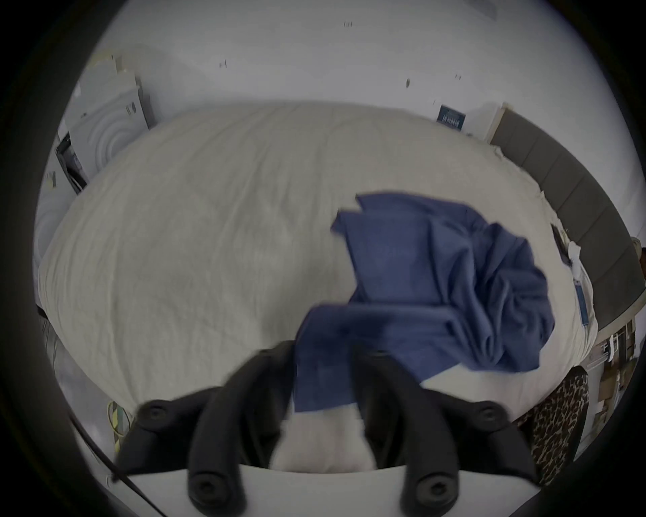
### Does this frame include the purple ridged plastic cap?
No.

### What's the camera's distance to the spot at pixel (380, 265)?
20.9 centimetres.

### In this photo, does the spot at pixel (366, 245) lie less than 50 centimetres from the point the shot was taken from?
Yes.

